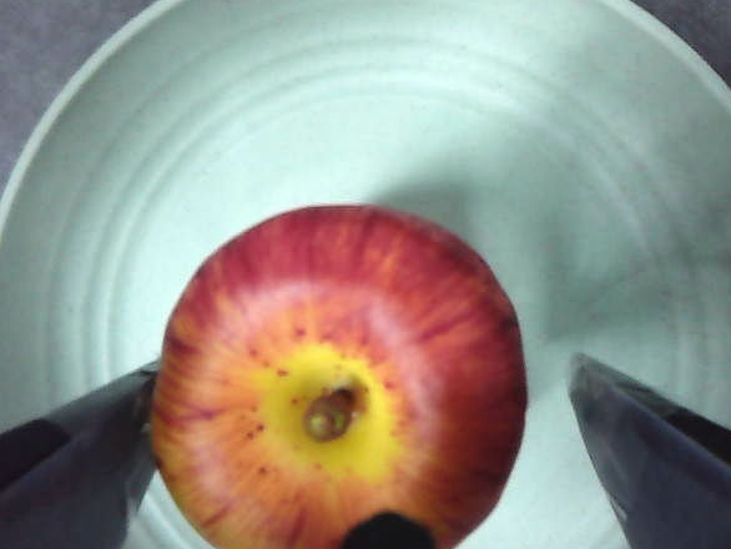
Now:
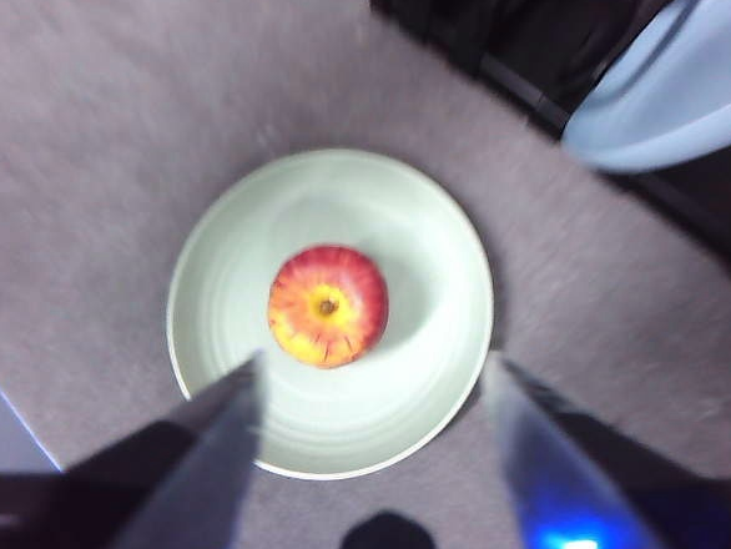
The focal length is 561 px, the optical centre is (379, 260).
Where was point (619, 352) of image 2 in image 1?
out of view
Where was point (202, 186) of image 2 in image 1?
[48, 36]
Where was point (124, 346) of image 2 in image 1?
out of view
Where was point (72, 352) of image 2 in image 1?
out of view
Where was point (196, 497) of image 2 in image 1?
on the gripper
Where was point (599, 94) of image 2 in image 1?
out of view
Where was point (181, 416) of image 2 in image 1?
on the gripper
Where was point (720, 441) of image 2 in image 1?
out of view
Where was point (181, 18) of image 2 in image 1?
out of view
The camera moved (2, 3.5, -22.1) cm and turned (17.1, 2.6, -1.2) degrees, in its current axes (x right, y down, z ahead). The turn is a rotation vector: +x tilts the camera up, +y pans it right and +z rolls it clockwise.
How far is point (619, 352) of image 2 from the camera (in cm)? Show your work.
In image 1: out of view, so can't triangulate
Estimated depth ≈ 33.9 cm
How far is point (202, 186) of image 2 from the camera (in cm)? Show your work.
In image 1: (48, 36)
Lens distortion: small
Corrected for the turn = (48, 36) rotated by (-17.1, -2.6, 1.2) degrees = (41, 204)
Shift in x = 41 − 202 = -161 px
Pixels from centre = 41 − 379 = -338 px
Depth = (focal length × move right − pixels from centre × move ahead) / shift = (561 × 2 − (-338) × (-22.1)) / (-161) = (1122 − 7469.8) / (-161) = -6347.8 / (-161) = 39.4 cm
